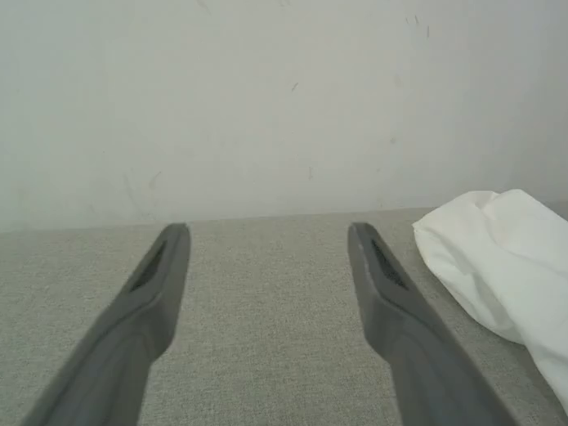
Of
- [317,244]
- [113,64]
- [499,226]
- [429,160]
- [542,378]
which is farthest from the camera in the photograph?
[429,160]

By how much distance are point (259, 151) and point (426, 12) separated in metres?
0.289

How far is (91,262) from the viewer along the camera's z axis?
363 mm

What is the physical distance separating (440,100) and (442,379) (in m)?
0.578

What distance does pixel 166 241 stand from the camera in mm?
96

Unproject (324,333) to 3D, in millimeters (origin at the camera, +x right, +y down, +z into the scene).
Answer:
(28, 84, 279)

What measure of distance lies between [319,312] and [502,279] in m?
0.128

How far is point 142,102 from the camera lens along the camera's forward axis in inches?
20.44

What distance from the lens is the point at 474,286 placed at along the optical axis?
28.8 centimetres

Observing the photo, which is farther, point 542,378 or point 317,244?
point 317,244

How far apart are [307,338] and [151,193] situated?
0.388 m

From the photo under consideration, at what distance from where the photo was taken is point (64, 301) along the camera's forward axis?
0.311 m

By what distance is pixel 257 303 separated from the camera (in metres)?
0.307

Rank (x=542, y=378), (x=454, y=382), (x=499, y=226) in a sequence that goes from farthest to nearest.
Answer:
1. (x=499, y=226)
2. (x=542, y=378)
3. (x=454, y=382)

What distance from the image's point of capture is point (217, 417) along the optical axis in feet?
0.734

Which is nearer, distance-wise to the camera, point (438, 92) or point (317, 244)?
point (317, 244)

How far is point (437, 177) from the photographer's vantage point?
633 millimetres

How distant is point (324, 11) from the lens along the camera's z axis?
1.627 ft

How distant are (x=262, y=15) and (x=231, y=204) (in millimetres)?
267

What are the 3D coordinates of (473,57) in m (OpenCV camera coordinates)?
(0.266, -0.218, 0.549)

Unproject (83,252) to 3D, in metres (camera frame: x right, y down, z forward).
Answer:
(-0.191, 0.038, 0.380)

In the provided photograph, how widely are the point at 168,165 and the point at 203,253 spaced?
0.763 feet
